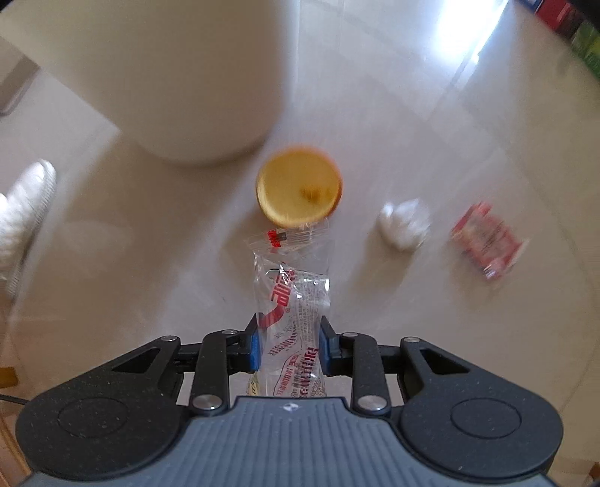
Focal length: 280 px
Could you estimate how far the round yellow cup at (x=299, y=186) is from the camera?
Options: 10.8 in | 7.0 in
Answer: 10.8 in
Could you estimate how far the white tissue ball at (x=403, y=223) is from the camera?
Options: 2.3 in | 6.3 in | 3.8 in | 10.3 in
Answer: 10.3 in
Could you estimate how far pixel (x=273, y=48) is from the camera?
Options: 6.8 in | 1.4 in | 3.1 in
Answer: 6.8 in
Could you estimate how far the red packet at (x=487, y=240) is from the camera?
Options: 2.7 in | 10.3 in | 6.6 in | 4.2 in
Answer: 10.3 in
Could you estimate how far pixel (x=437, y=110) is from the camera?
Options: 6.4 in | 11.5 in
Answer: 11.5 in
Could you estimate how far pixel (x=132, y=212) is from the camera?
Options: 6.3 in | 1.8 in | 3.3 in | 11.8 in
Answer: 11.8 in
